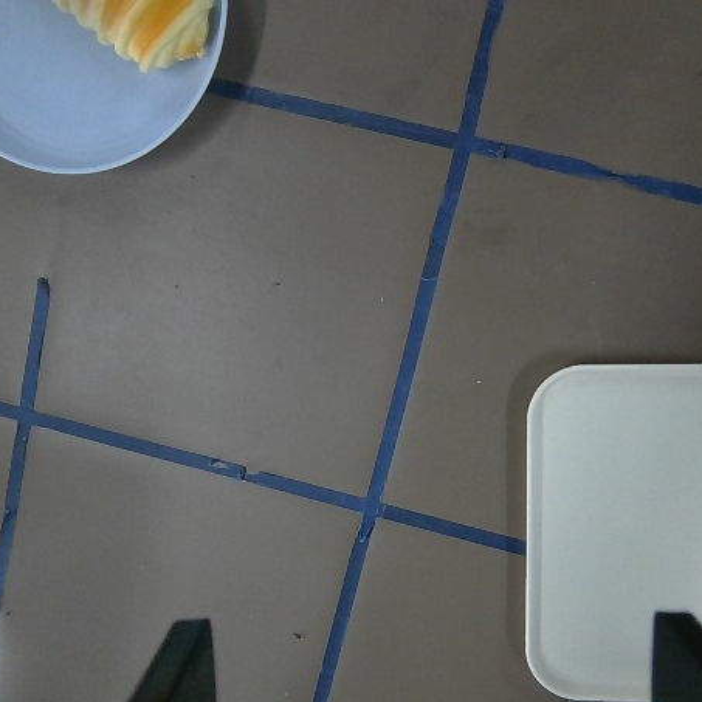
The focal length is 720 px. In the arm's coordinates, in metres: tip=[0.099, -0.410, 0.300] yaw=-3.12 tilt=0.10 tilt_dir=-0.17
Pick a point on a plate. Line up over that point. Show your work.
Plate: at (47, 96)
Spot straight below the gripper: (444, 417)
Error right in the image ≈ -0.246 m
Error up in the image ≈ 0.209 m
Image right, in the arm's axes = (cos(yaw), sin(yaw)) = (cos(-3.12), sin(-3.12)) = (-1.000, -0.022)
Image up, in the arm's axes = (-sin(yaw), cos(yaw)) = (0.022, -1.000)
Move = error right * image right + error up * image up = -0.246 * (-1.000, -0.022) + 0.209 * (0.022, -1.000) = (0.251, -0.204) m
New position = tip + move = (0.099, -0.410) + (0.251, -0.204) = (0.350, -0.614) m
Length of the move = sqrt(0.251^2 + (-0.204)^2) = 0.323 m
Lined up already (within 0.02 m)? 0.323 >= 0.02, so no
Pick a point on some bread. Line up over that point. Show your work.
Bread: at (152, 31)
Spot straight below the gripper: (444, 417)
Error right in the image ≈ -0.160 m
Error up in the image ≈ 0.231 m
Image right, in the arm's axes = (cos(yaw), sin(yaw)) = (cos(-3.12), sin(-3.12)) = (-1.000, -0.022)
Image up, in the arm's axes = (-sin(yaw), cos(yaw)) = (0.022, -1.000)
Move = error right * image right + error up * image up = -0.160 * (-1.000, -0.022) + 0.231 * (0.022, -1.000) = (0.165, -0.227) m
New position = tip + move = (0.099, -0.410) + (0.165, -0.227) = (0.264, -0.637) m
Length of the move = sqrt(0.165^2 + (-0.227)^2) = 0.281 m
Lined up already (within 0.02 m)? 0.281 >= 0.02, so no
